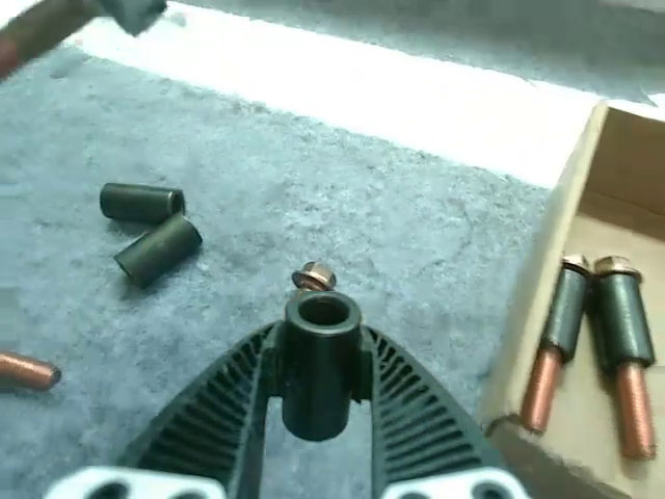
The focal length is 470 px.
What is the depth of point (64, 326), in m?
0.197
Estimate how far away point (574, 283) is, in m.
0.191
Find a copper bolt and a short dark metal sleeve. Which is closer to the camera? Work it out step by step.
Copper bolt: pixel (26, 371), depth ≈ 17.8 cm
Short dark metal sleeve: pixel (123, 202), depth ≈ 21.9 cm
Comparison: 17.8 < 21.9
Closer to the camera: copper bolt
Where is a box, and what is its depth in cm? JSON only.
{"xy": [606, 208], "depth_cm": 23.6}
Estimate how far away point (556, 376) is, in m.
0.178
